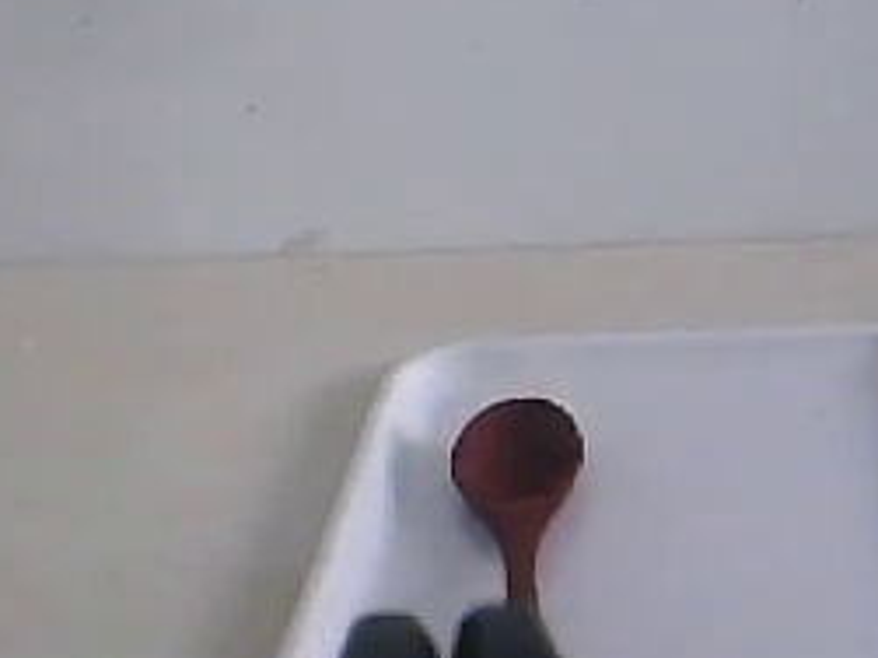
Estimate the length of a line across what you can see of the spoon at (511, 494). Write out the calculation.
Real size ≈ 3.4 cm
Endpoints: (454, 476), (557, 510)
Apparent size = sqrt((557 - 454)^2 + (510 - 476)^2) = 108 px
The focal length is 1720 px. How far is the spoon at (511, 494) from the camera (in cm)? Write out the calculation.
Depth = focal length * real size / apparent size = 1720 * 3.4 / 108 = 54.1 cm
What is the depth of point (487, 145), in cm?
68.9
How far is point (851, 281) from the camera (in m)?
0.652
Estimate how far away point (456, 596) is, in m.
0.498
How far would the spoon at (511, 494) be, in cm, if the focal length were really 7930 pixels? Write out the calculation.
Depth = focal length * real size / apparent size = 7930 * 3.4 / 108 = 249.6 cm
